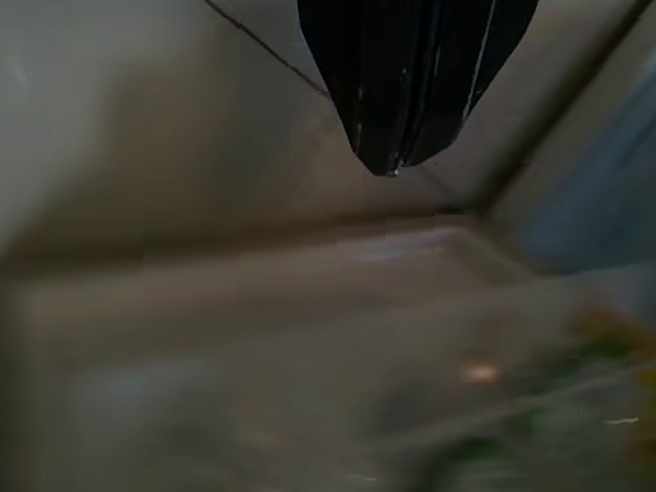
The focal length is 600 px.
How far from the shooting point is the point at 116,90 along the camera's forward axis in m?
0.512

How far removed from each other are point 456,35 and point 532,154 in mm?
751

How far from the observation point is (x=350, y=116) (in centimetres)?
9.1

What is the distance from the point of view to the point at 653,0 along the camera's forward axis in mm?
730

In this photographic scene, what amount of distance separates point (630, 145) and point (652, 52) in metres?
0.113

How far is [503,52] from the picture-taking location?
8.1 cm

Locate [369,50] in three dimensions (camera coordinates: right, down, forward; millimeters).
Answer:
(5, -26, 79)

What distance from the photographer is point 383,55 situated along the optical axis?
3.11 inches

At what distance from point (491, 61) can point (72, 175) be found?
0.509 metres

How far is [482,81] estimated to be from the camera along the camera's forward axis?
8.5 cm

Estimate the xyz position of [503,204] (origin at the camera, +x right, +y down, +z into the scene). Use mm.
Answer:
(227, -54, 776)

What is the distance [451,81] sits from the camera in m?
0.084

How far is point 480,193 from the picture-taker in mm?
787

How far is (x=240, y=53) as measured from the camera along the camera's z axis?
54.8 cm

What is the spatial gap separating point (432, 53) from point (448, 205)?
2.320 feet

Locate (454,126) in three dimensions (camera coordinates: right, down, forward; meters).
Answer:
(0.020, -0.019, 0.093)
